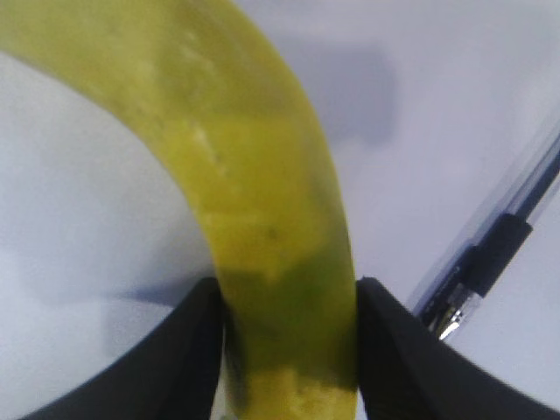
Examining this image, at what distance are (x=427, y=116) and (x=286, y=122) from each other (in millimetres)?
68

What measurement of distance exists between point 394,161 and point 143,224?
79 mm

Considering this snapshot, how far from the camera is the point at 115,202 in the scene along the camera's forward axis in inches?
4.57

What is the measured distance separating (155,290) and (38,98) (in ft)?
0.193

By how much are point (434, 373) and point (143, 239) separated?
0.267 feet

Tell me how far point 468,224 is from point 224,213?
3.87 inches

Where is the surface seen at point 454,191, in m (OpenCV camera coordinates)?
(0.059, -0.002, 0.147)

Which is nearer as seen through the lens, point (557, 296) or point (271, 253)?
point (271, 253)

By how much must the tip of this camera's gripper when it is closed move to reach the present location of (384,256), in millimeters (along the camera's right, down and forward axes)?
(33, -11, 24)

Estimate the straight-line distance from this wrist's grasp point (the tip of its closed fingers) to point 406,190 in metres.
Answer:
0.055

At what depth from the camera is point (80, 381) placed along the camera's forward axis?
0.124m

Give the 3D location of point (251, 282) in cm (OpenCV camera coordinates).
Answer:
(-0.6, 1.9, 9.5)

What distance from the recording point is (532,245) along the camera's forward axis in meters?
0.162

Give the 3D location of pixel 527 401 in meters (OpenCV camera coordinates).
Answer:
(0.037, 0.031, 0.066)

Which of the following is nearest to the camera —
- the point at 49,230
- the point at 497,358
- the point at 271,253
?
the point at 271,253

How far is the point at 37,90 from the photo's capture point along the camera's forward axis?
0.346 ft

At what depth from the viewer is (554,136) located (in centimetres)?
15.4

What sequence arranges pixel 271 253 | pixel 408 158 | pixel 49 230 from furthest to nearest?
pixel 408 158 → pixel 49 230 → pixel 271 253

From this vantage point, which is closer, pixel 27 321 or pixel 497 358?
pixel 27 321

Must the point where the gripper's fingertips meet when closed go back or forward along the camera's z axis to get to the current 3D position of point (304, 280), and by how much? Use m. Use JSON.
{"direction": "back", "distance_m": 0.026}

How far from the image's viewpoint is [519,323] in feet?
0.551

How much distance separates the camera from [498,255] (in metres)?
0.149

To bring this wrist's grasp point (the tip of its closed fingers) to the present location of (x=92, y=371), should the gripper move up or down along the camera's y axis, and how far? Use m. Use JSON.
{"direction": "down", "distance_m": 0.019}

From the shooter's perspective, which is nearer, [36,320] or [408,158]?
[36,320]

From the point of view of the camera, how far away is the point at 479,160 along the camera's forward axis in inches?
5.78

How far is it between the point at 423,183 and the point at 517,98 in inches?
1.70

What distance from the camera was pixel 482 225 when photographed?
153mm
